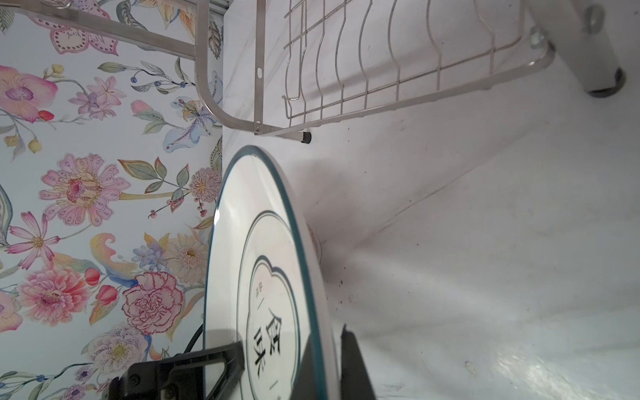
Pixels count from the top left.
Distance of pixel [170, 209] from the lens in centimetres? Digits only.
72.5
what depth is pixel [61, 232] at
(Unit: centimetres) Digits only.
60.8
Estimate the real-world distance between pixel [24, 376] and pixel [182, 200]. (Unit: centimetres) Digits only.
45.3
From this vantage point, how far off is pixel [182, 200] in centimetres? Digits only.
74.0
